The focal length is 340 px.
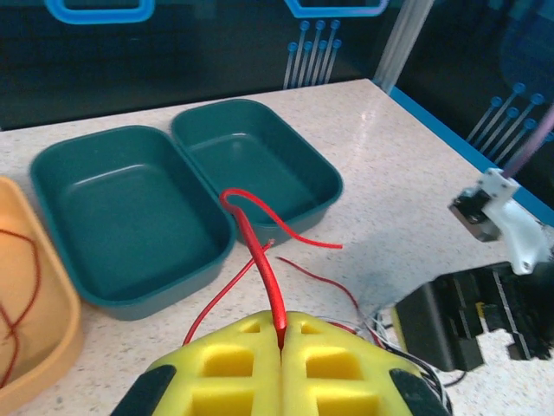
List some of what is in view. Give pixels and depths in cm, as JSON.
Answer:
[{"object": "green tray", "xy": [121, 217], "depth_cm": 42.2}]

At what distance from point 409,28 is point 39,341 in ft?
2.75

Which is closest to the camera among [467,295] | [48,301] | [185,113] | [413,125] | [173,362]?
[173,362]

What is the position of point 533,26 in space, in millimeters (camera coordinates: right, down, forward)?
(429, -302, 559)

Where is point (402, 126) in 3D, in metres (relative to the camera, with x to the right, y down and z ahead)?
(0.256, -0.165, 0.687)

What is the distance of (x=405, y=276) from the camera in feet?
1.45

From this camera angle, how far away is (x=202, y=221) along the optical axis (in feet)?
1.40

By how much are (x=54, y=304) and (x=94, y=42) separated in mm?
363

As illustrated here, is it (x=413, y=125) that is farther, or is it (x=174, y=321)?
(x=413, y=125)

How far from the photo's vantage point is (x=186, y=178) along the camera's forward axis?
1.415ft

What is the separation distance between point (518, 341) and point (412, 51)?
0.72m

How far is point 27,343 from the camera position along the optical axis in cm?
31.1

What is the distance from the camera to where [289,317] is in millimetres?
84

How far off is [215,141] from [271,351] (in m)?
0.50

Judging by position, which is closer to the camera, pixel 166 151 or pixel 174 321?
pixel 174 321

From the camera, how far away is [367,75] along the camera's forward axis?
81.2cm

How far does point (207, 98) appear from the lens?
2.084 ft

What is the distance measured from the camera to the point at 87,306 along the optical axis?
34.8cm
